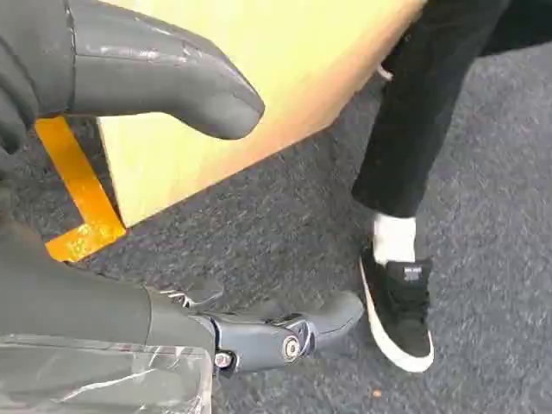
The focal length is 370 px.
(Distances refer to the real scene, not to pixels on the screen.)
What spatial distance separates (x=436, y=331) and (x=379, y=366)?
7.18 inches

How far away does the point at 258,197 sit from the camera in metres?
0.846

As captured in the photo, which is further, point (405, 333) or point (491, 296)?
point (491, 296)

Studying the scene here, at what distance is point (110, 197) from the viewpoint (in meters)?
0.727

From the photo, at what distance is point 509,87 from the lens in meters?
1.403

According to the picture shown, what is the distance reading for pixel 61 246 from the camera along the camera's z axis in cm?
66.1

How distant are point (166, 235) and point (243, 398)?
1.116ft

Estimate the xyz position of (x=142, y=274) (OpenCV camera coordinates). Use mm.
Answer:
(-251, 128, 693)

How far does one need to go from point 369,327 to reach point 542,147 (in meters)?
1.006

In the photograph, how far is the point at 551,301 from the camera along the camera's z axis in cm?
104.0

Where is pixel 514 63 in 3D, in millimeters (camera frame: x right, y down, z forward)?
(938, -566, 1489)

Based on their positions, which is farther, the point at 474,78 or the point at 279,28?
the point at 474,78

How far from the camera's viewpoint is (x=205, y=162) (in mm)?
687

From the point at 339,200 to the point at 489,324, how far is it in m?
0.484

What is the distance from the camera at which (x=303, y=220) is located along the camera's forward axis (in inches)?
34.06

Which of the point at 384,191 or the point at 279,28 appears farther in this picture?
the point at 384,191

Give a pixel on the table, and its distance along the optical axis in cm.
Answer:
(286, 73), 57.5 cm

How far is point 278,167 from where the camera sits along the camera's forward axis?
89.7cm
